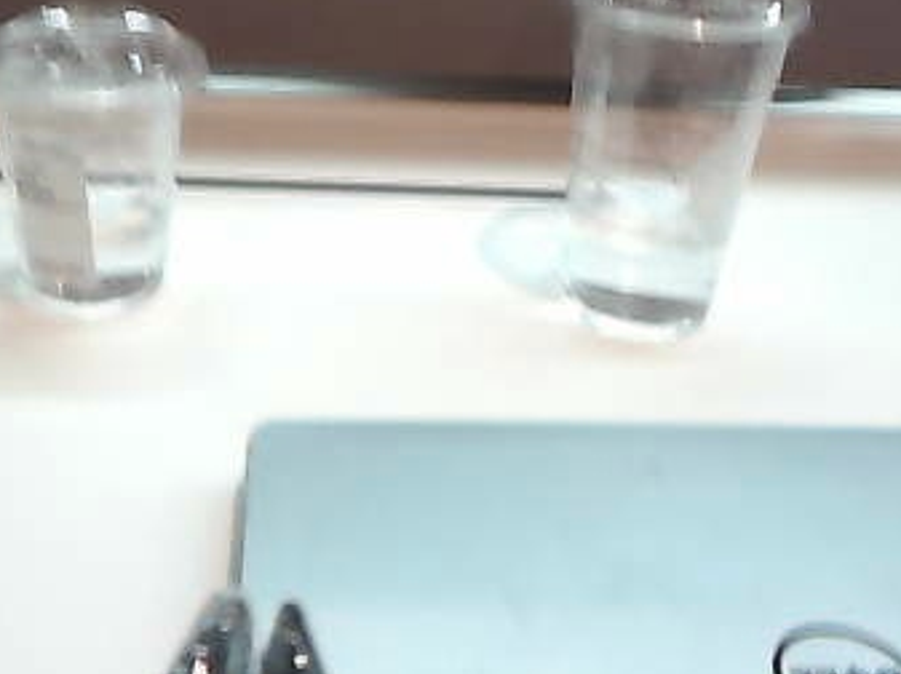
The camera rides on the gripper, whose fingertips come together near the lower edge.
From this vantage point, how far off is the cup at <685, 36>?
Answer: about 45.3 centimeters
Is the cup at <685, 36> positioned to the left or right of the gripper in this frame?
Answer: right
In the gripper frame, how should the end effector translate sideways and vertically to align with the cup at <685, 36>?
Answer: 12.0 centimeters right and 10.0 centimeters down
